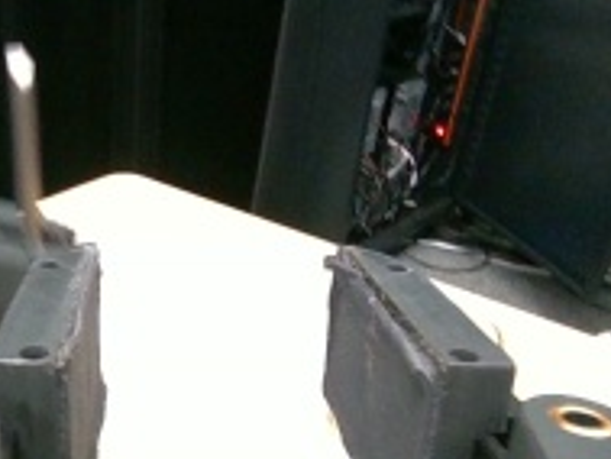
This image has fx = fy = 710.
the spot at pixel (499, 43) camera depth - 6.4 ft.
distance camera to the spot at pixel (253, 134) - 5.0 ft.
camera-to-spot at pixel (227, 153) distance - 5.2 ft.
